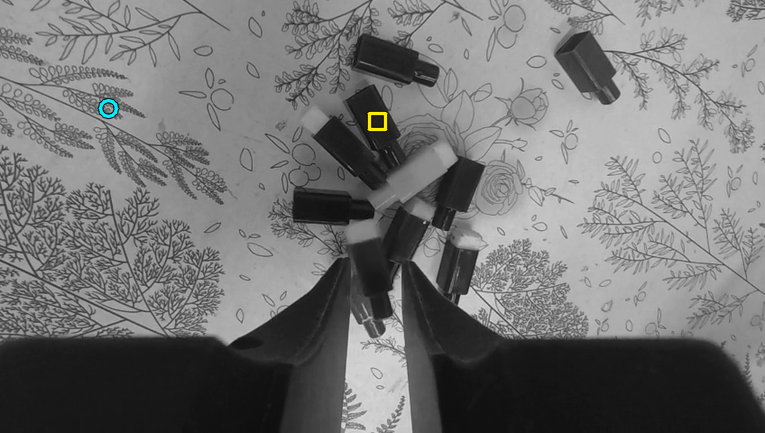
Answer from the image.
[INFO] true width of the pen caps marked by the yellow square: 13 mm.
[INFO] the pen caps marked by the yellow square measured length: 33 mm.
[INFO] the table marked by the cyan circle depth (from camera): 139 mm.
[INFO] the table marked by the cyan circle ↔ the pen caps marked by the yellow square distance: 98 mm.
